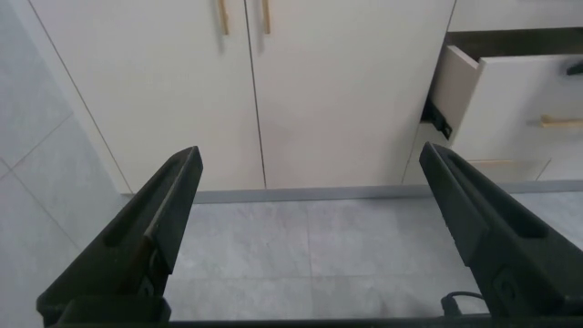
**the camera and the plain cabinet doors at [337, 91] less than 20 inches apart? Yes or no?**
no

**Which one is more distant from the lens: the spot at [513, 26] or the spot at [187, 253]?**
spot at [187, 253]

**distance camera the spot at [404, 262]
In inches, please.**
32.7

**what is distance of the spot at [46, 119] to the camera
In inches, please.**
24.2

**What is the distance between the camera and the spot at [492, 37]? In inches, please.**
25.3

